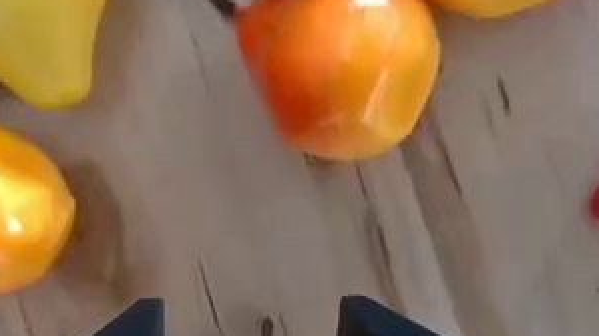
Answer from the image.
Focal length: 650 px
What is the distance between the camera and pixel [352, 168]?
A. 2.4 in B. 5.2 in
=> B. 5.2 in
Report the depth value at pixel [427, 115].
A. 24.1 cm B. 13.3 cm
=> B. 13.3 cm
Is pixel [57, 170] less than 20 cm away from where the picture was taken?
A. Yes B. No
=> A. Yes
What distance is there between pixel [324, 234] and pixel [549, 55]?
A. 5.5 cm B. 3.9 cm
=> A. 5.5 cm
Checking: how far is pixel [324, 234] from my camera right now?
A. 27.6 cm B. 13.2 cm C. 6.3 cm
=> B. 13.2 cm
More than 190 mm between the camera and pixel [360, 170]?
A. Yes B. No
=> B. No
